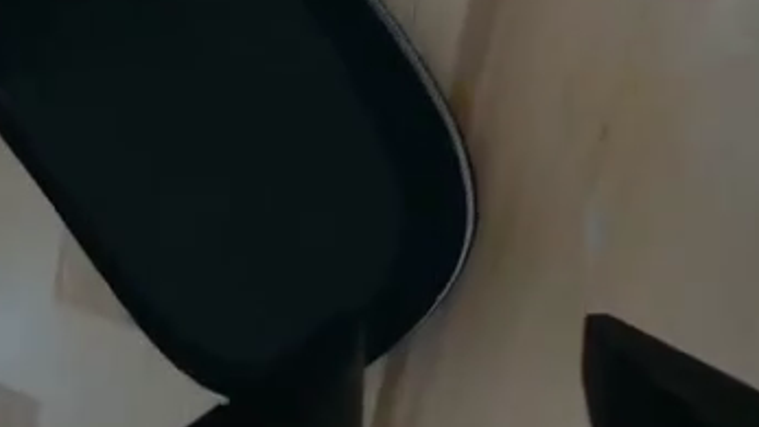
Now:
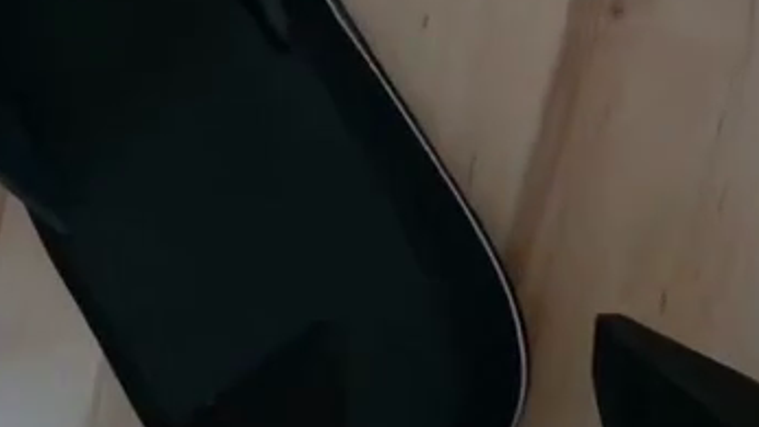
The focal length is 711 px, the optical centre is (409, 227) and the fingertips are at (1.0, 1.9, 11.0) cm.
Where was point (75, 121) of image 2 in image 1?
out of view
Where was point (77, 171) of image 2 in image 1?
[13, 45]
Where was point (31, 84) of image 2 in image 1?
out of view
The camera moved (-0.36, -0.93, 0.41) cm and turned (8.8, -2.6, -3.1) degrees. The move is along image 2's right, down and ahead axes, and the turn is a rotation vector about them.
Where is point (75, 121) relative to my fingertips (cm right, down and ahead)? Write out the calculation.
Match in image 1: out of view, so can't triangulate
Estimated depth ≈ 17.6 cm
Right of the camera = (x − centre x) × depth ÷ focal length = (75 − 409) × 17.6 ÷ 711 = -8.3 cm
Down from the camera = (y − centre y) × depth ÷ focal length = (121 − 227) × 17.6 ÷ 711 = -2.6 cm
Offset = (right, down, depth) − fingertips = (-8.3, -2.6, 17.6) − (1.0, 1.9, 11.0) = (-9.3, -4.5, 6.6) cm
Would closing now pinch that exact spot? no
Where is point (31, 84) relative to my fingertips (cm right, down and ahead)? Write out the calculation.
Match in image 1: out of view, so can't triangulate
Estimated depth ≈ 17.9 cm
Right of the camera = (x − centre x) × depth ÷ focal length = (31 − 409) × 17.9 ÷ 711 = -9.5 cm
Down from the camera = (y − centre y) × depth ÷ focal length = (84 − 227) × 17.9 ÷ 711 = -3.6 cm
Offset = (right, down, depth) − fingertips = (-9.5, -3.6, 17.9) − (1.0, 1.9, 11.0) = (-10.5, -5.5, 6.9) cm
Would closing now pinch that exact spot? no
